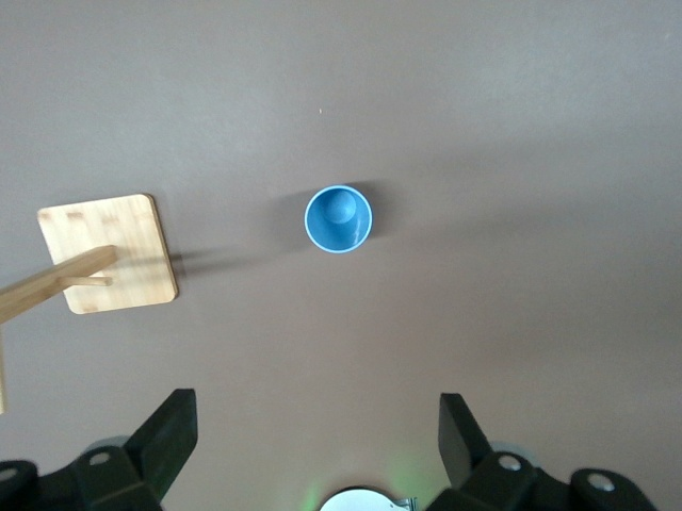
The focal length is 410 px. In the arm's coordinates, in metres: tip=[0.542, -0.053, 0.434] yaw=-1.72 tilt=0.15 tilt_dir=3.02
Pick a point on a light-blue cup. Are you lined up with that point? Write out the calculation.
Light-blue cup: pixel (337, 212)
Spot straight below the gripper: (334, 239)
Offset right in the image ≈ 0.004 m
Offset up in the image ≈ 0.029 m
Image right, in the arm's axes = (cos(yaw), sin(yaw)) = (cos(-1.72), sin(-1.72)) = (-0.149, -0.989)
Image up, in the arm's axes = (-sin(yaw), cos(yaw)) = (0.989, -0.149)
Move = offset right · image right + offset up · image up = 0.004 · (-0.149, -0.989) + 0.029 · (0.989, -0.149) = (0.028, -0.008) m
New position = tip + move = (0.542, -0.053) + (0.028, -0.008) = (0.570, -0.061) m
Distance to move = √(0.028² + (-0.008)²) = 0.029 m
Lined up (within 0.02 m)? 0.029 ≥ 0.02, so no
